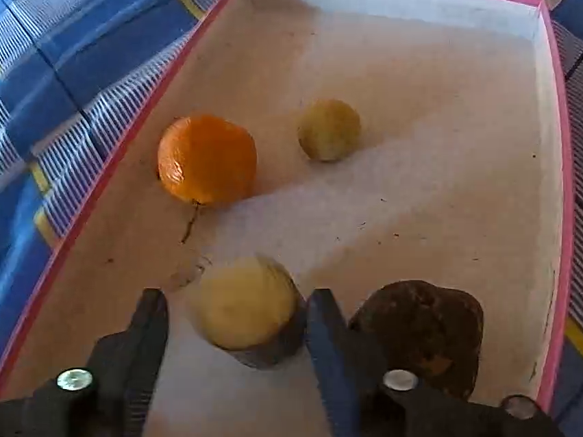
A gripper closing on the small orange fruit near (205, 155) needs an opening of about 4 centimetres.
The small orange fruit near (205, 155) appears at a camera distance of 16 centimetres.
